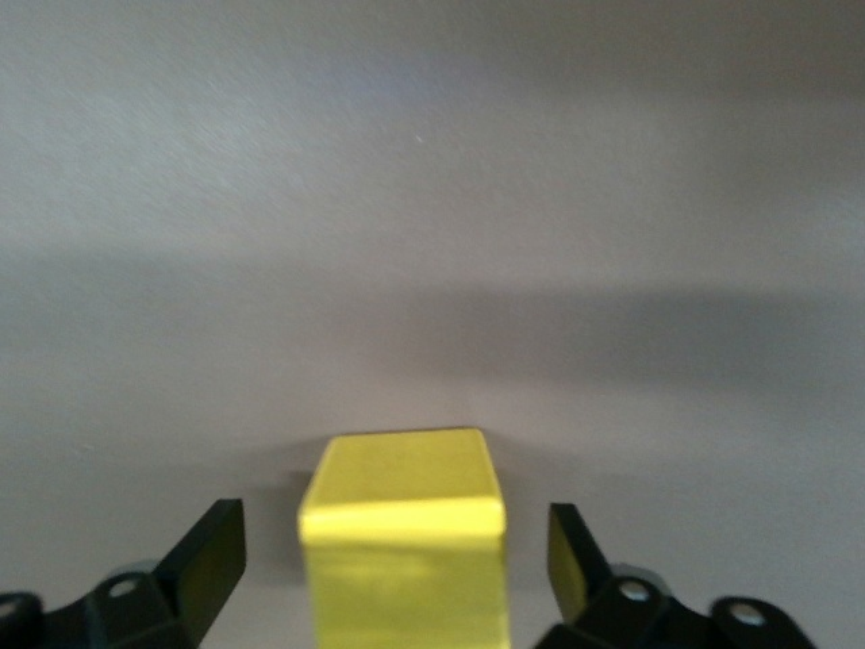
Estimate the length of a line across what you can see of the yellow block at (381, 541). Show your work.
Physical size ≈ 5.0 cm
Edge pixels: (301, 544), (506, 537)
Size in the image = sqrt((506 - 301)^2 + (544 - 537)^2) = 205 px
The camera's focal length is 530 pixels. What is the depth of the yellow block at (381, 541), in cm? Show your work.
Distance from the camera = focal length * physical size / size in the image = 530 * 5.0 / 205 = 12.9 cm
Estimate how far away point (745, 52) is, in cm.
15.6
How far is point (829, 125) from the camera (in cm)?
16.0
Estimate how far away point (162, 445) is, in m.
0.171
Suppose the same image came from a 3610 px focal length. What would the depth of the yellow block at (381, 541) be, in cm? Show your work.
Distance from the camera = focal length * physical size / size in the image = 3610 * 5.0 / 205 = 88.0 cm
